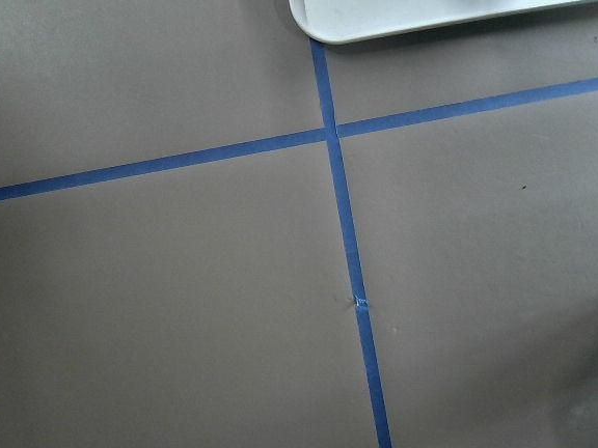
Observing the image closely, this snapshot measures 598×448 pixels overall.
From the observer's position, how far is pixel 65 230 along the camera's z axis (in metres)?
0.382

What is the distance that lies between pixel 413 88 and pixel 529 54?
0.090 meters

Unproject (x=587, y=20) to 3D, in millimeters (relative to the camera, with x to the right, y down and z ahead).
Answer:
(215, -152, 368)

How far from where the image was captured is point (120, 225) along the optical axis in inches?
14.98

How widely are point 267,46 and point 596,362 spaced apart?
1.156 ft

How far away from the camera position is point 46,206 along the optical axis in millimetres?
382

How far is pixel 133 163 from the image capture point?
1.244 feet

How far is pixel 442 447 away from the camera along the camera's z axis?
1.247ft

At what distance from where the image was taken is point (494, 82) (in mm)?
370

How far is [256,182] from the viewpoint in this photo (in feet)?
1.237

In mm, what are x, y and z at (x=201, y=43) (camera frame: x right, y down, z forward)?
(-75, -140, 375)

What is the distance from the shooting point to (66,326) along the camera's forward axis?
1.261 feet

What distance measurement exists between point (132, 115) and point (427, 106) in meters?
0.228

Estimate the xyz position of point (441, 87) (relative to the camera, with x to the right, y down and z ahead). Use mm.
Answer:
(108, -103, 371)

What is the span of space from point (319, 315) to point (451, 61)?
0.219 metres

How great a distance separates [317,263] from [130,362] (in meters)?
0.171

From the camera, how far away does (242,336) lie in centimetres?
38.1

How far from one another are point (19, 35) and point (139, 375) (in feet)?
0.942
